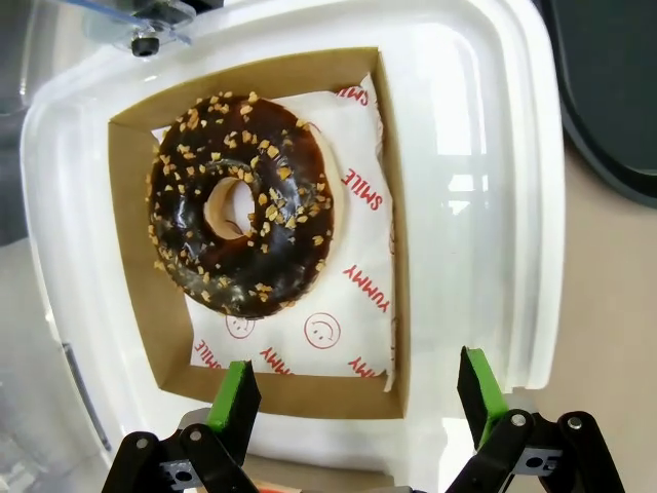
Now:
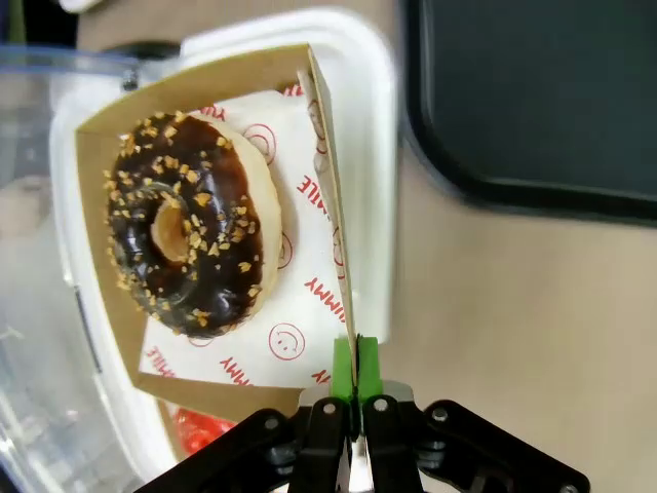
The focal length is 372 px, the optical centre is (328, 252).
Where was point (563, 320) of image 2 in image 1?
out of view
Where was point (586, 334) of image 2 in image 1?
out of view
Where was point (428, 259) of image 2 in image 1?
[581, 272]
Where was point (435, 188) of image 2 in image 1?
[590, 182]
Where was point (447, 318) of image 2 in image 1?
[596, 342]
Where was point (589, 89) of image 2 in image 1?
out of view
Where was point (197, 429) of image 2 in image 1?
out of view
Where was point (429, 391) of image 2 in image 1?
hidden
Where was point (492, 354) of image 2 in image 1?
[634, 374]
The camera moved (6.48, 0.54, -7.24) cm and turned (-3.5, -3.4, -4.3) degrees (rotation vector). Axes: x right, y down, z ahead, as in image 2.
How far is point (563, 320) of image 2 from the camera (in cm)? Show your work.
In image 1: out of view, so can't triangulate
Estimated depth ≈ 18.7 cm
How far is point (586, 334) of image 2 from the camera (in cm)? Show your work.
In image 1: out of view, so can't triangulate
Estimated depth ≈ 18.3 cm
